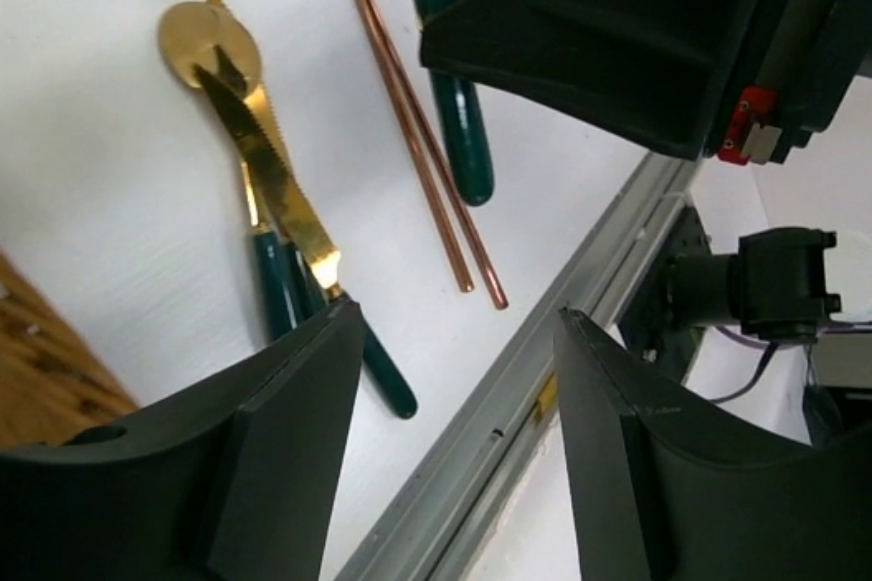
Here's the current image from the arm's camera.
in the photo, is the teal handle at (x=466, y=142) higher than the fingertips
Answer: yes
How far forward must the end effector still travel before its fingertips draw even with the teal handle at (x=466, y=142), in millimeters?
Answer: 67
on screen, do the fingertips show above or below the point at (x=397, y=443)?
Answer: above
